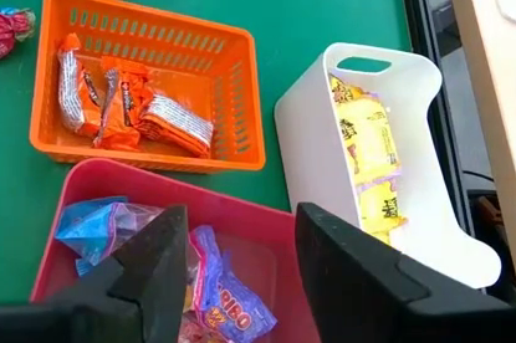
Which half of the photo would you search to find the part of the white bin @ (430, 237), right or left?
right
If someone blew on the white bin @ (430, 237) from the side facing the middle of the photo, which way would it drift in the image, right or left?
right
